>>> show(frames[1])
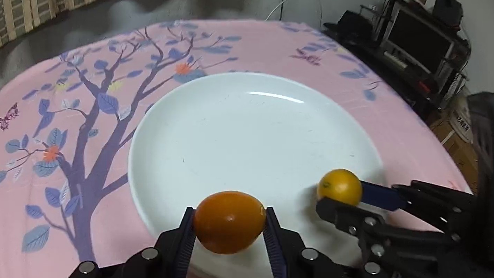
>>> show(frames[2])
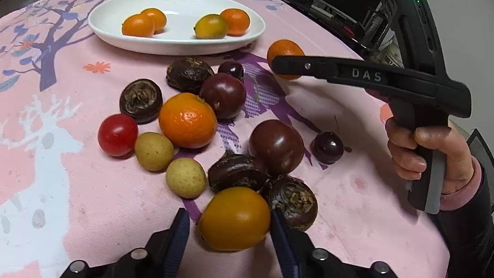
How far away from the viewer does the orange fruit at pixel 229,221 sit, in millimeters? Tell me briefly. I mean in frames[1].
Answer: About 104 millimetres from the camera.
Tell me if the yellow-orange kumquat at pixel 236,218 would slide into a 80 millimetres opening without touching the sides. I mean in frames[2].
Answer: yes
